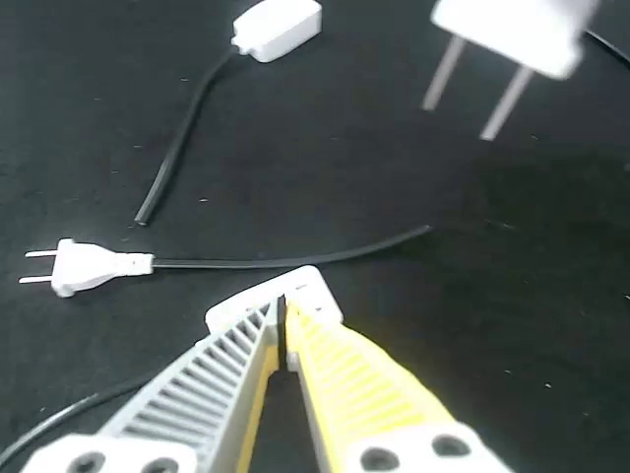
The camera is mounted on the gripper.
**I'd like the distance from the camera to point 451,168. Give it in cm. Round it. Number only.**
25

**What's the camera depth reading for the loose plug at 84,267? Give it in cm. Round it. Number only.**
20

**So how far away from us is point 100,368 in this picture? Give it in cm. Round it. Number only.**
18

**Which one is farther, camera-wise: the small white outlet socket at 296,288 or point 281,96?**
point 281,96

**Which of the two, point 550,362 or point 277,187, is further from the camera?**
point 277,187

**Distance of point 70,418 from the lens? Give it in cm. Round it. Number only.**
17

